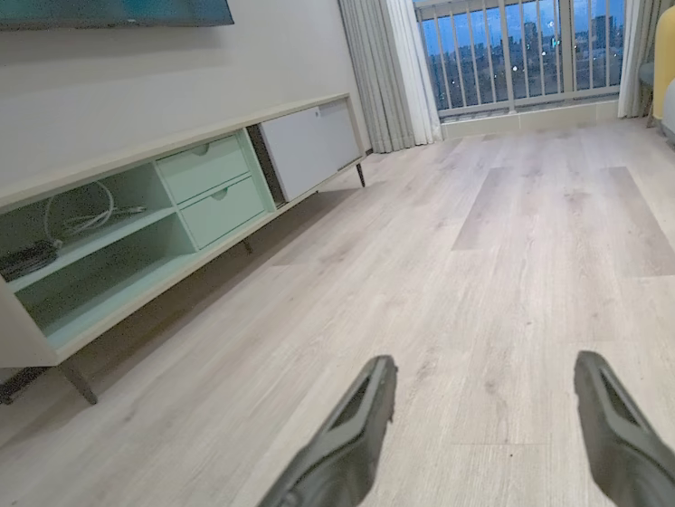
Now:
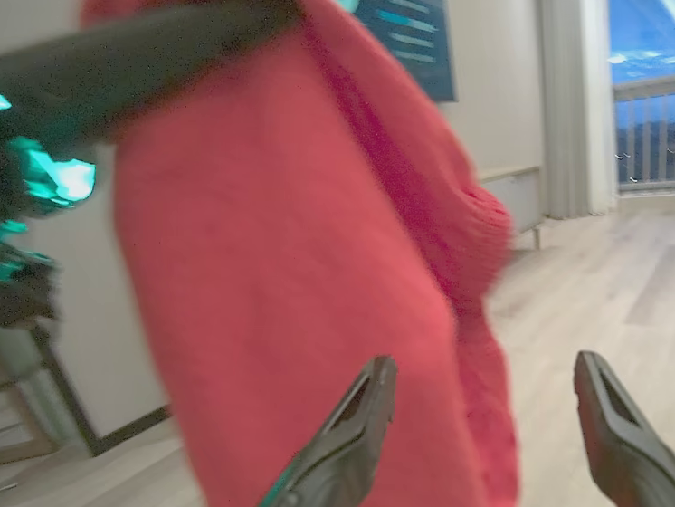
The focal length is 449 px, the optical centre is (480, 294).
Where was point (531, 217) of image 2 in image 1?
[350, 153]
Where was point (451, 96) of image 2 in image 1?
[226, 17]
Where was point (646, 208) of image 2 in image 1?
[468, 134]
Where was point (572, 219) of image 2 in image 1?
[396, 151]
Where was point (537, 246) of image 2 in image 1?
[362, 184]
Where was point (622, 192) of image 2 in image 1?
[443, 119]
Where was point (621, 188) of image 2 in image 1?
[441, 115]
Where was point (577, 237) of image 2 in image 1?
[403, 170]
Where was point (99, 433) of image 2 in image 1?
out of view
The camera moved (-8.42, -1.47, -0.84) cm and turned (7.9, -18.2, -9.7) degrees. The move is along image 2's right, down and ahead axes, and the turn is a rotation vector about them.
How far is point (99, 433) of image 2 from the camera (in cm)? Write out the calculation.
Match in image 1: out of view, so can't triangulate
Depth by eye ~ 120.6 cm
